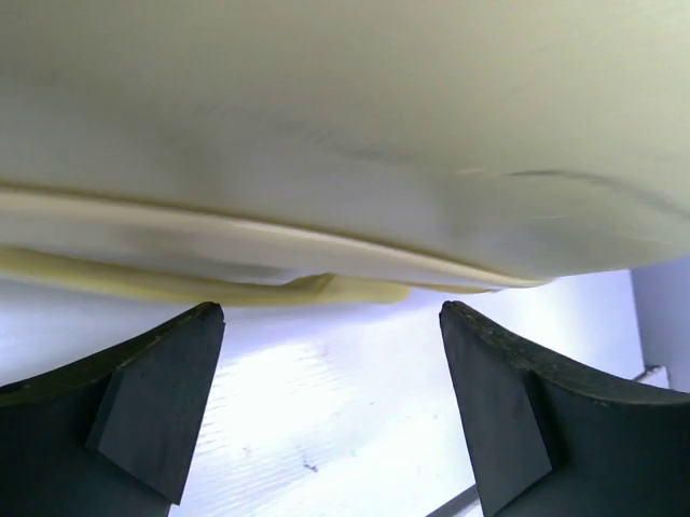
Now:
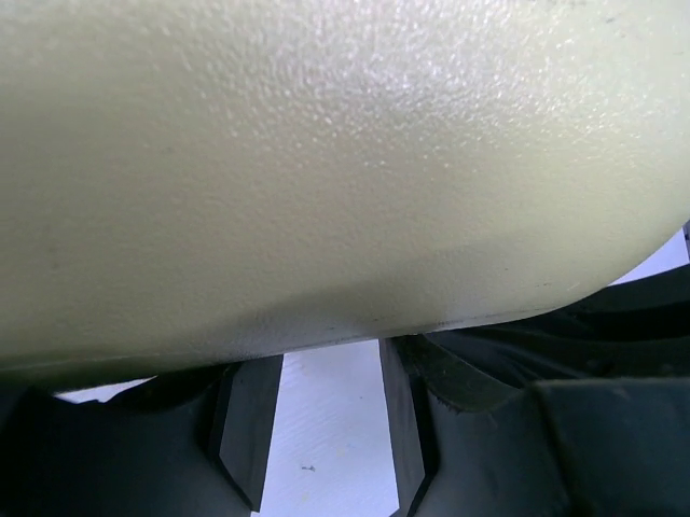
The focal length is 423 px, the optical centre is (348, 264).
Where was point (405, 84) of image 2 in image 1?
out of view
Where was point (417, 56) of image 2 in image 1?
out of view
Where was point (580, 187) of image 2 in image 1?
out of view
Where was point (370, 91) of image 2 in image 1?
out of view
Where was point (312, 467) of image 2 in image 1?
[314, 469]
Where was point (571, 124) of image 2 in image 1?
out of view
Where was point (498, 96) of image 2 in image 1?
out of view
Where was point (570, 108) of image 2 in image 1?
out of view
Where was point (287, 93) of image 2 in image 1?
out of view
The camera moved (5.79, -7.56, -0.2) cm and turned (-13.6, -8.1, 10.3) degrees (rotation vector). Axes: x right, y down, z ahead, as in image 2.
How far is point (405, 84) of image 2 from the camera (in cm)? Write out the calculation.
Same point in image 1: out of view, so can't triangulate
Estimated depth: about 5.0 cm
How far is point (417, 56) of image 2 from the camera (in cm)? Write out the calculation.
Same point in image 1: out of view, so can't triangulate
Estimated depth: about 4.8 cm
